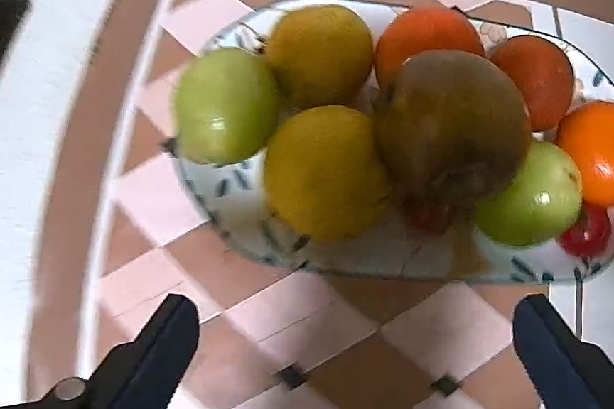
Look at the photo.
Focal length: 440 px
What width must the gripper clear to close on the brownish pear-like fruit seen at x=450, y=118? (Unit: mm) Roughly is fine.
Answer:
61 mm
Given the green fruit seen at x=226, y=102 and the patterned oval plate, return the one closer to the camera.
Answer:
the green fruit
depth from camera for the brownish pear-like fruit seen at x=450, y=118
(Unit: mm) Roughly is fine.
Answer:
151 mm
